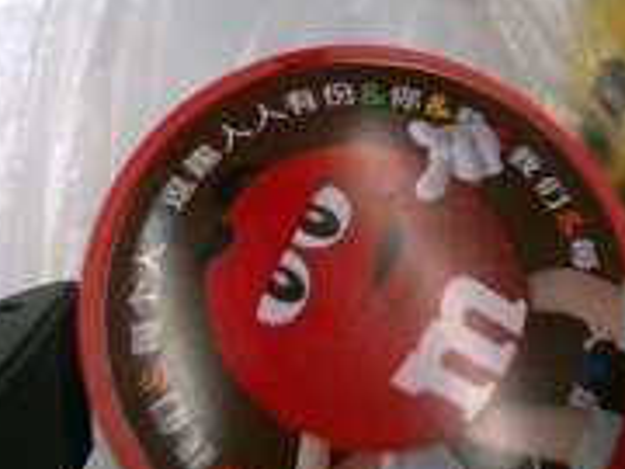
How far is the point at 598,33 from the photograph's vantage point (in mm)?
119

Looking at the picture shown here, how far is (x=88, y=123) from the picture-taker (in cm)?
16.6

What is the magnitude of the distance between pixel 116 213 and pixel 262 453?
0.092ft

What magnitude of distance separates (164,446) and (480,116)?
4.6 cm

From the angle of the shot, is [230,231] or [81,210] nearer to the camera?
[230,231]

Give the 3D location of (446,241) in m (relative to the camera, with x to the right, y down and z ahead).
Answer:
(0.013, 0.001, 0.073)

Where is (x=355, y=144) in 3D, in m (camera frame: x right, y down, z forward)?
(0.004, -0.009, 0.075)

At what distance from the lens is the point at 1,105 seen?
0.17 metres

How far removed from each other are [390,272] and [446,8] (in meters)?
0.13

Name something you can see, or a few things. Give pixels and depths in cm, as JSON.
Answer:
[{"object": "round red candy tin", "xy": [366, 328], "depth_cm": 6.9}]

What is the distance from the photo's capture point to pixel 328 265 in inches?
2.80

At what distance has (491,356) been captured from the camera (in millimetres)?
69

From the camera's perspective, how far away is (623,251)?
75 mm

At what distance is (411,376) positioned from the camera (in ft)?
0.22

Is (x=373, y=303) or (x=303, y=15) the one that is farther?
(x=303, y=15)

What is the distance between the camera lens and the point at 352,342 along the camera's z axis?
6.9 cm
